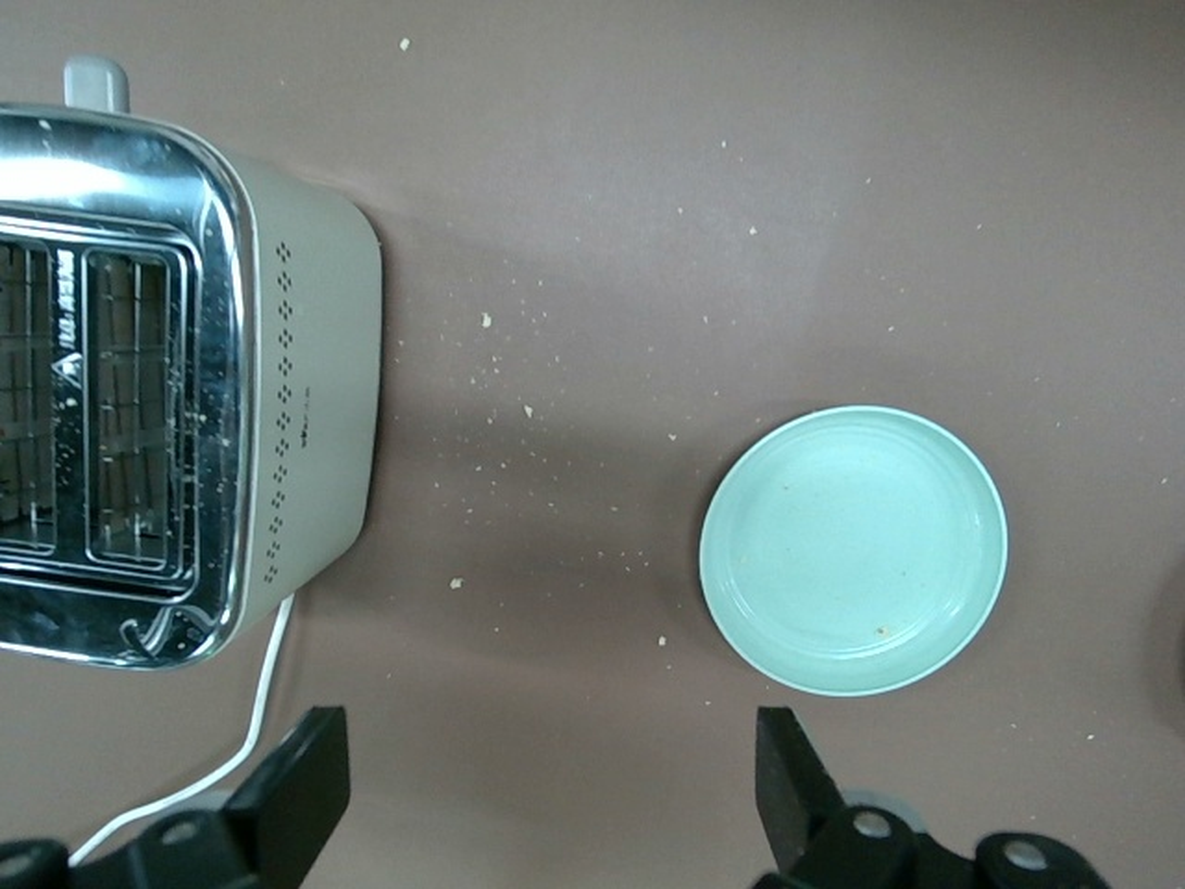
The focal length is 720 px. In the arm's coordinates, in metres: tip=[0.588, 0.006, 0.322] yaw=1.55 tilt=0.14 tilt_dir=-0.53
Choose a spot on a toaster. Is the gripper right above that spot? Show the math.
Toaster: at (191, 291)
Spot straight below the gripper: (615, 444)
Error right in the image ≈ -0.167 m
Error up in the image ≈ 0.103 m
Image right, in the arm's axes = (cos(yaw), sin(yaw)) = (cos(1.55), sin(1.55)) = (0.021, 1.000)
Image up, in the arm's axes = (-sin(yaw), cos(yaw)) = (-1.000, 0.021)
Move = error right × image right + error up × image up = -0.167 × (0.021, 1.000) + 0.103 × (-1.000, 0.021) = (-0.107, -0.165) m
Goal = tip + move = (0.588, 0.006) + (-0.107, -0.165) = (0.481, -0.159) m
Length of the move = √((-0.107)² + (-0.165)²) = 0.197 m
Lined up (within 0.02 m)? 0.197 ≥ 0.02, so no
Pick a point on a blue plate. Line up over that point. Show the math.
Blue plate: at (854, 547)
Spot straight below the gripper: (615, 444)
Error right in the image ≈ 0.161 m
Error up in the image ≈ -0.070 m
Image right, in the arm's axes = (cos(yaw), sin(yaw)) = (cos(1.55), sin(1.55)) = (0.021, 1.000)
Image up, in the arm's axes = (-sin(yaw), cos(yaw)) = (-1.000, 0.021)
Move = error right × image right + error up × image up = 0.161 × (0.021, 1.000) + (-0.070) × (-1.000, 0.021) = (0.073, 0.160) m
Goal = tip + move = (0.588, 0.006) + (0.073, 0.160) = (0.661, 0.166) m
Length of the move = √(0.073² + 0.160²) = 0.176 m
Already lined up (within 0.02 m)? 0.176 ≥ 0.02, so no
